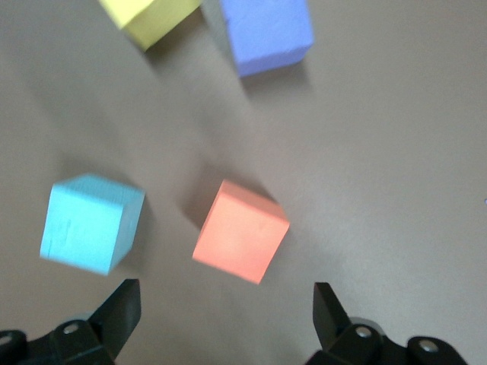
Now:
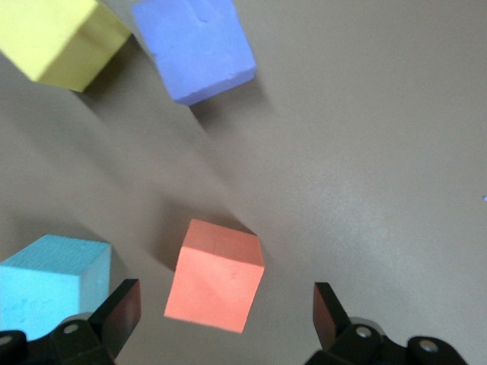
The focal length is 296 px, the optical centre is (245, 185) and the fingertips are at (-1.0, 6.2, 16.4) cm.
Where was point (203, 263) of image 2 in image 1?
[236, 212]
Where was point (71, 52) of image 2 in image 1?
[155, 8]
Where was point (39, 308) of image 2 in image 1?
[82, 233]
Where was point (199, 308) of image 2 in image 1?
[225, 254]
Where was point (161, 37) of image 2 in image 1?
[238, 4]
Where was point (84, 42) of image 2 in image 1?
[166, 3]
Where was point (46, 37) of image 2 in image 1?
out of view
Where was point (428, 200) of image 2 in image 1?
[434, 195]
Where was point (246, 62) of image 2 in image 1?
[305, 39]
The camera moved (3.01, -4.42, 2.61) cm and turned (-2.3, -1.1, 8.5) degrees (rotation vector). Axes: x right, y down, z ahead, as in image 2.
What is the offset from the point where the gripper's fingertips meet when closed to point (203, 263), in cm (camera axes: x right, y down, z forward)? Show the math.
Same point in image 1: (236, 212)
Lens distortion: small
Without the rotation = (236, 212) rotated by (2.3, 1.1, -8.5) degrees = (245, 201)
Disparity in y = 201 - 263 = -62 px
Pixels from centre = 201 - 185 = 16 px
Depth = (focal length × move down - pixels from centre × move ahead) / disparity = (296 × (-4.42) - 16 × 2.61) / (-62) = (-1308.32 - 41.76) / (-62) = -1350.08 / (-62) = 21.8 cm
Right of the camera = (x - centre x) × depth / focal length = (203 - 245) × 21.8 / 296 = -3.1 cm
Down from the camera = (y - centre y) × depth / focal length = (263 - 185) × 21.8 / 296 = 5.7 cm
Offset = (right, down, depth) - fingertips = (-3.1, 5.7, 21.8) - (-1.0, 6.2, 16.4) = (-2.1, -0.5, 5.4) cm
Between the fingers? no
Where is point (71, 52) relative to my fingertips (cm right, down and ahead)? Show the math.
Same point in image 1: (155, 8)
Lens distortion: small
Without the rotation = (155, 8) rotated by (2.3, 1.1, -8.5) degrees = (133, 8)
Disparity in x = 133 - 71 = 62 px
Pixels from centre = 133 - 245 = -112 px
Depth = (focal length × move right - pixels from centre × move ahead) / disparity = (296 × 3.01 - (-112) × 2.61) / 62 = (890.96 - (-292.32)) / 62 = 1183.28 / 62 = 19.1 cm
Right of the camera = (x - centre x) × depth / focal length = (71 - 245) × 19.1 / 296 = -11.2 cm
Down from the camera = (y - centre y) × depth / focal length = (52 - 185) × 19.1 / 296 = -8.6 cm
Offset = (right, down, depth) - fingertips = (-11.2, -8.6, 19.1) - (-1.0, 6.2, 16.4) = (-10.2, -14.8, 2.7) cm
Between the fingers? no
